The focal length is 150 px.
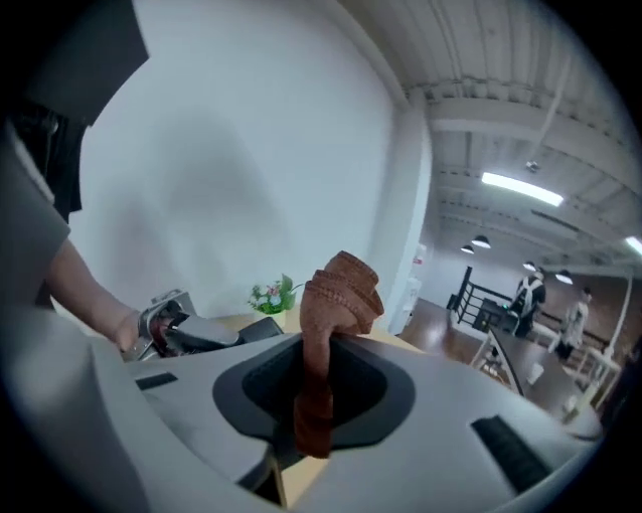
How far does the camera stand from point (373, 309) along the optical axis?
0.104 m

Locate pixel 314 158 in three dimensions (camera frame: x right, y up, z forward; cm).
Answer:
(-3.0, 44.8, 61.9)

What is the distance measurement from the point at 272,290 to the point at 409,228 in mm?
1109

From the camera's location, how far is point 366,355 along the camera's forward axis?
0.226 ft

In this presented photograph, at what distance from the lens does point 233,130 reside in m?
0.365

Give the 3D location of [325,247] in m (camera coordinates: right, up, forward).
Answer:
(0.025, 0.047, 0.825)

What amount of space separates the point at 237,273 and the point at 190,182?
1.131ft

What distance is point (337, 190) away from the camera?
772 mm

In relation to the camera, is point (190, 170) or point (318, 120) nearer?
point (190, 170)

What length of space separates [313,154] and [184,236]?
60.6 centimetres

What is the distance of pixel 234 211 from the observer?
0.461 metres

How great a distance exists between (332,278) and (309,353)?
0.176 feet

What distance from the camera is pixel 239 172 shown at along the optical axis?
0.431 metres

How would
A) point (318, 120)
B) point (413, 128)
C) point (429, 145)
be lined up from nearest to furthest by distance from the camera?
1. point (318, 120)
2. point (413, 128)
3. point (429, 145)

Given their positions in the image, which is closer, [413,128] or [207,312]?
[207,312]

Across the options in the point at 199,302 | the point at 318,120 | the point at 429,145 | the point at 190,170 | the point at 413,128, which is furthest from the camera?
the point at 429,145

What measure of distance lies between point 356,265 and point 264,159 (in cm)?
56.0

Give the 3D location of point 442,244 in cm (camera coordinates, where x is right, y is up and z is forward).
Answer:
(389.3, 36.5, 410.2)

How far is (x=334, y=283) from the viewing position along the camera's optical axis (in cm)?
10.2

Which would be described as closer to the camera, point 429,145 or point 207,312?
point 207,312

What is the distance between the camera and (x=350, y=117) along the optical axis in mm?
692

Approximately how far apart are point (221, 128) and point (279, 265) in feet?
1.815

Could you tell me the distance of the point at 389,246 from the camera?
1.190 meters
